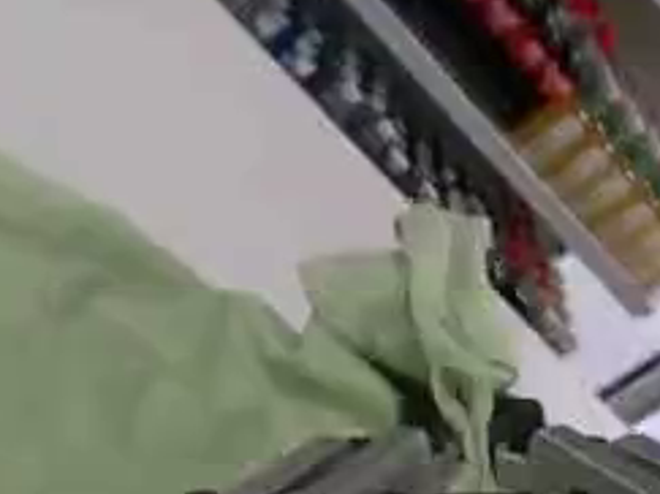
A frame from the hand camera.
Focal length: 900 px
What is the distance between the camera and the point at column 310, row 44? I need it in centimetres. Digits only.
142.0
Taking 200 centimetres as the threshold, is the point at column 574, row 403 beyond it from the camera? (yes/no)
No.
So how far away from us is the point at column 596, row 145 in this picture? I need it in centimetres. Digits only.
142.8
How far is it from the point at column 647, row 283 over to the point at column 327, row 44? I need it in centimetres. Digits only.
71.8
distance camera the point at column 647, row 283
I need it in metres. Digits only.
1.595
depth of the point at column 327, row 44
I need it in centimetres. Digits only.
147.6
